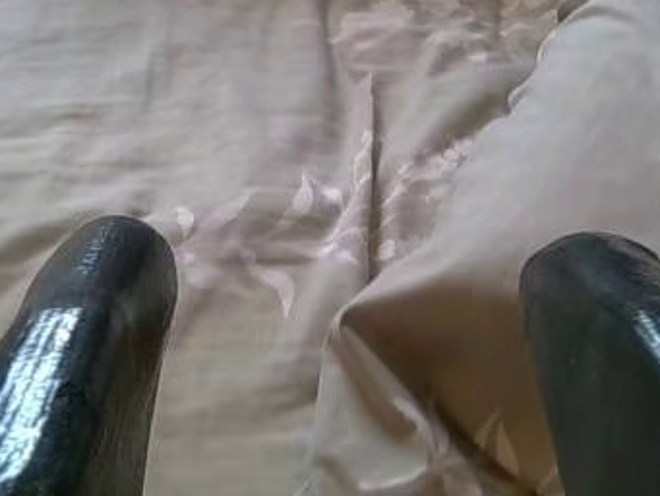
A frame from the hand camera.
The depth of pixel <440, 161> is 0.50 metres.
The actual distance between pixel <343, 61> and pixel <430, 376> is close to 0.29 metres.
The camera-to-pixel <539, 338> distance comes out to 0.10 metres.
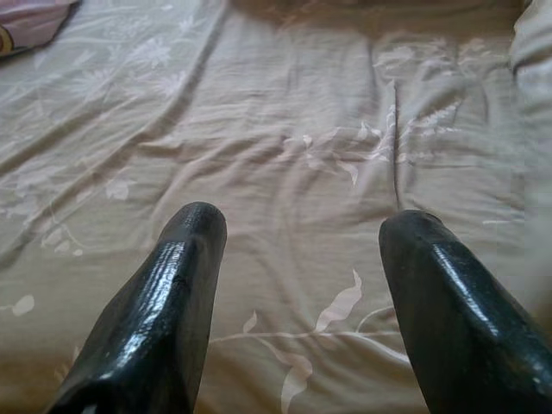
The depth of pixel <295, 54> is 0.58 metres.
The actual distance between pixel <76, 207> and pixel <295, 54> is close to 0.40 metres.
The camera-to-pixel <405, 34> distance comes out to 0.59 metres.
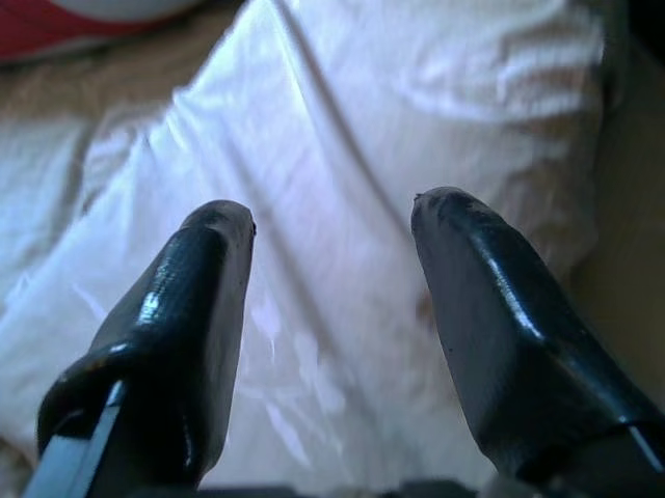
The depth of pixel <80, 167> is 0.53 metres.
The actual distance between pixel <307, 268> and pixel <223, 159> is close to 0.13 metres.
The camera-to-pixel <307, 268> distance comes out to 0.24 metres.
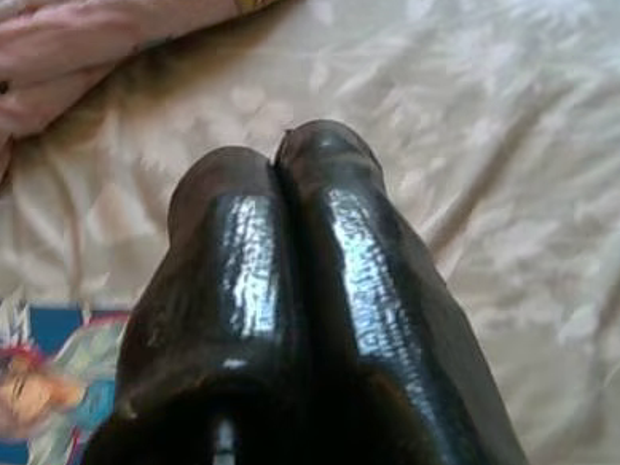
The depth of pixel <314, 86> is 0.51 metres.
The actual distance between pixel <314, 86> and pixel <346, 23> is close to 0.09 metres.
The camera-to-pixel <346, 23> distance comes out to 0.57 metres.
